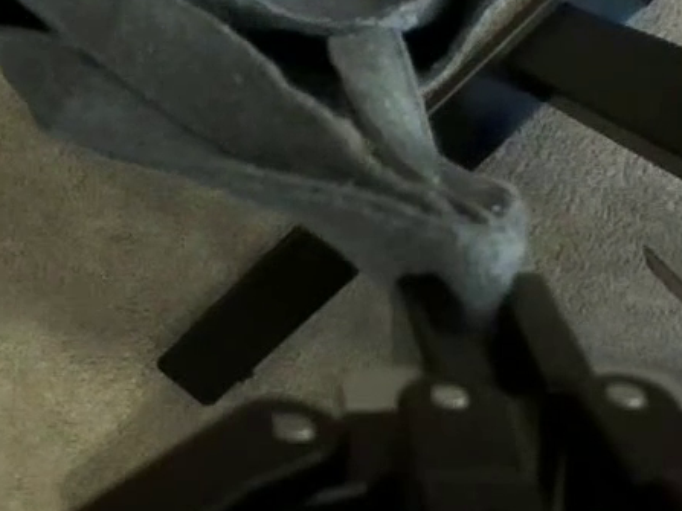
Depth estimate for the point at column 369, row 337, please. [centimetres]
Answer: 123.8 centimetres
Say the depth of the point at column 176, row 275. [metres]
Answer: 1.141 metres
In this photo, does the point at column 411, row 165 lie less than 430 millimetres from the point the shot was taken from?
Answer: yep
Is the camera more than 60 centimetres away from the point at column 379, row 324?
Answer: yep
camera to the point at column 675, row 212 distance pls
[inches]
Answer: 50.7 inches
